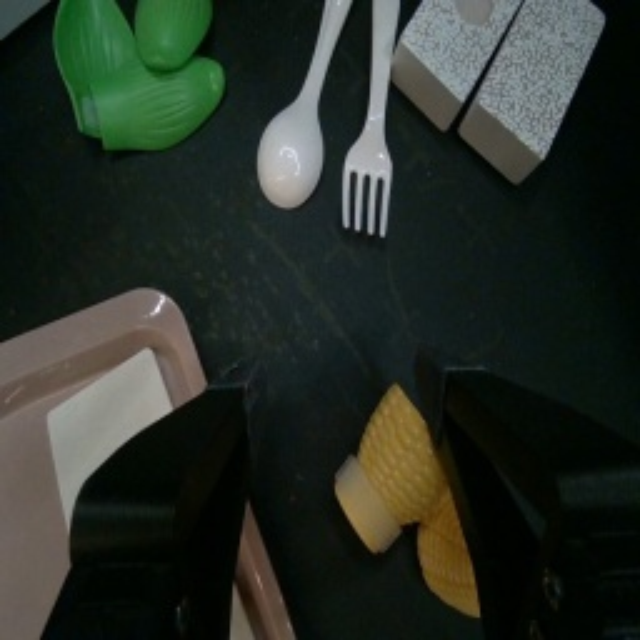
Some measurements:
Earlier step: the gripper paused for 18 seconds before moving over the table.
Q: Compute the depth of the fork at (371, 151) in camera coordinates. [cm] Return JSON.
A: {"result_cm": 19.4}
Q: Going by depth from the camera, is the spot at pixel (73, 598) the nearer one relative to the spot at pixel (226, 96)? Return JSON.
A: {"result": true}
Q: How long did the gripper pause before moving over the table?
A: The gripper paused for 18 seconds.
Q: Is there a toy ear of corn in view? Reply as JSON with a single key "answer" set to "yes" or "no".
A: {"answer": "yes"}
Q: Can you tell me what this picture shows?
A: A black gripper is over a dark surface with yellow toy corn pieces, green toy husk-like pieces, a white spoon and fork, two pale speckled blocks, and a pinkish tray holding something white and flat.
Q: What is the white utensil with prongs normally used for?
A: It is normally used for picking up and eating food.
